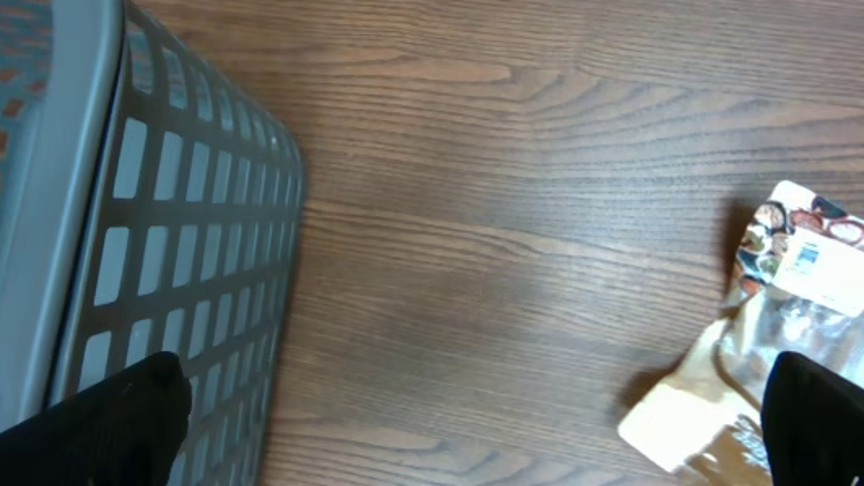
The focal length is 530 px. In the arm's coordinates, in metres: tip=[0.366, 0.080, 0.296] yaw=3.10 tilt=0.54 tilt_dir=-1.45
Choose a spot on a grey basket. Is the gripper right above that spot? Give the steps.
Grey basket: pixel (116, 171)
Spot straight below the gripper: (485, 274)
Error right in the image ≈ -0.108 m
Error up in the image ≈ 0.046 m
Image right, in the arm's axes = (cos(yaw), sin(yaw)) = (cos(3.10), sin(3.10)) = (-0.999, 0.042)
Image up, in the arm's axes = (-sin(yaw), cos(yaw)) = (-0.042, -0.999)
Move = error right × image right + error up × image up = -0.108 × (-0.999, 0.042) + 0.046 × (-0.042, -0.999) = (0.106, -0.050) m
Goal = tip + move = (0.366, 0.080) + (0.106, -0.050) = (0.472, 0.030) m
Distance to move = √(0.106² + (-0.050)²) = 0.117 m
Lined up (within 0.02 m)? 0.117 ≥ 0.02, so no
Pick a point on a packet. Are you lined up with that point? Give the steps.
Packet: pixel (850, 301)
Spot straight below the gripper: (485, 274)
Error right in the image ≈ 0.234 m
Error up in the image ≈ -0.012 m
Image right, in the arm's axes = (cos(yaw), sin(yaw)) = (cos(3.10), sin(3.10)) = (-0.999, 0.042)
Image up, in the arm's axes = (-sin(yaw), cos(yaw)) = (-0.042, -0.999)
Move = error right × image right + error up × image up = 0.234 × (-0.999, 0.042) + (-0.012) × (-0.042, -0.999) = (-0.233, 0.022) m
Goal = tip + move = (0.366, 0.080) + (-0.233, 0.022) = (0.133, 0.102) m
Distance to move = √((-0.233)² + 0.022²) = 0.234 m
Lined up (within 0.02 m)? 0.234 ≥ 0.02, so no
